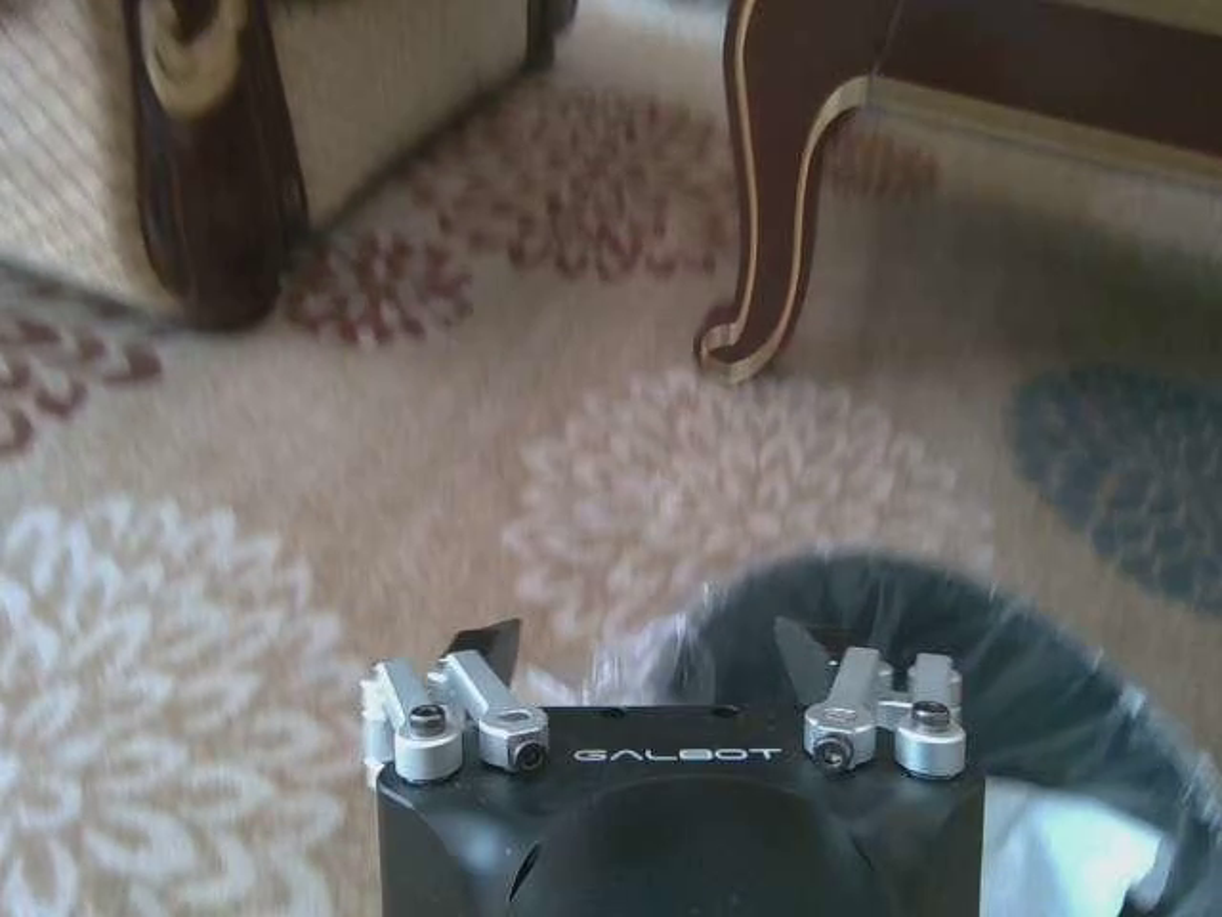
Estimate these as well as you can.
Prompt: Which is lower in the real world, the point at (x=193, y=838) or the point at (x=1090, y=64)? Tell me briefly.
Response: The point at (x=193, y=838) is lower.

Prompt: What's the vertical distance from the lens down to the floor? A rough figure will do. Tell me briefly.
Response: It's 52 centimeters up.

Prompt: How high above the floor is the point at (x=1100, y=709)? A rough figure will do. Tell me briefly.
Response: Its height is 26 centimeters.

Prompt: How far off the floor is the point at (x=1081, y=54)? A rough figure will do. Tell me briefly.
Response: It's 37 centimeters up.

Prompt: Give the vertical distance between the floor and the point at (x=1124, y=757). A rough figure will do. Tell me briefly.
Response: Its height is 26 centimeters.

